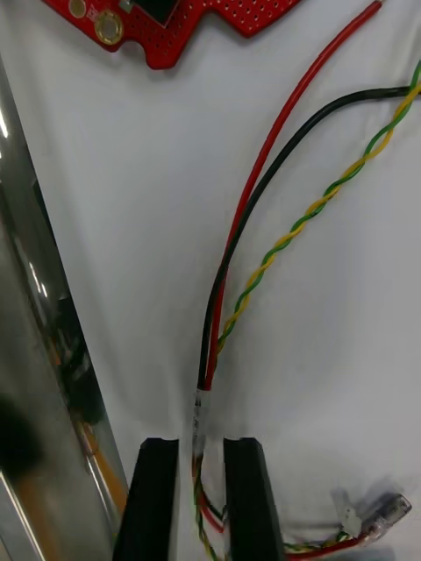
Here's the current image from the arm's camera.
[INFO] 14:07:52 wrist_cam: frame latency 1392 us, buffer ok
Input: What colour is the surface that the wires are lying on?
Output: The surface under the wires is white or pale grey.
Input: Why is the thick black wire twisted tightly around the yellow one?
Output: It isn't; a green wire is.
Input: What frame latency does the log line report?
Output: 1392 us
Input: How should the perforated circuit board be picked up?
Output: Hold it gently by its edges and avoid touching the components.
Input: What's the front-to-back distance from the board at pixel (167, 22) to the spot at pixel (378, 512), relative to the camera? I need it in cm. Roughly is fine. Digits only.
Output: 4
